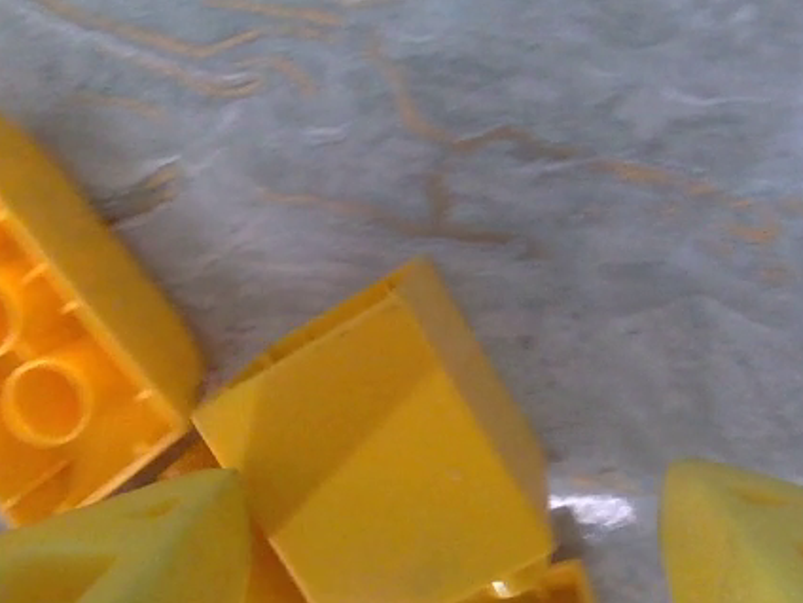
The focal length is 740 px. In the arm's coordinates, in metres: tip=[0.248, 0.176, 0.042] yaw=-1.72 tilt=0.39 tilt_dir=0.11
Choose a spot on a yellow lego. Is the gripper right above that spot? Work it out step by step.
Yellow lego: at (14, 323)
Going straight down, the gripper lands at: (455, 501)
Gap right in the image ≈ -0.065 m
Gap up in the image ≈ 0.021 m
Image right, in the arm's axes = (cos(yaw), sin(yaw)) = (cos(-1.72), sin(-1.72)) = (-0.149, -0.989)
Image up, in the arm's axes = (-sin(yaw), cos(yaw)) = (0.989, -0.149)
Move = gap right * image right + gap up * image up = -0.065 * (-0.149, -0.989) + 0.021 * (0.989, -0.149) = (0.030, 0.061) m
Target = tip + move = (0.248, 0.176) + (0.030, 0.061) = (0.278, 0.237) m
Length of the move = sqrt(0.030^2 + 0.061^2) = 0.068 m
Lined up (within 0.02 m)? 0.068 >= 0.02, so no
